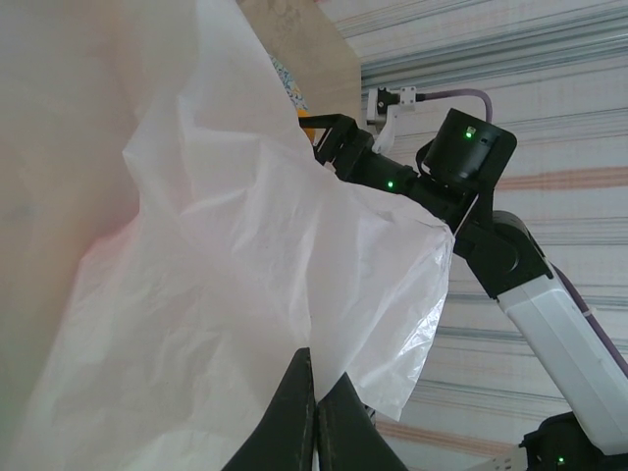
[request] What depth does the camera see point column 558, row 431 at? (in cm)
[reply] About 39.1 centimeters
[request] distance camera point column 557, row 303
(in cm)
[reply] About 33.0 centimeters
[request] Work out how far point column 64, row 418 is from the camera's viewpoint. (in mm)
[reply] About 223 millimeters
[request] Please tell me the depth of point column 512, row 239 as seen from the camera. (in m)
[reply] About 0.343 meters
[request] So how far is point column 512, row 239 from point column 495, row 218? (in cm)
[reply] About 2.6 centimeters
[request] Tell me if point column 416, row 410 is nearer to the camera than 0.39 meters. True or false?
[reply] False
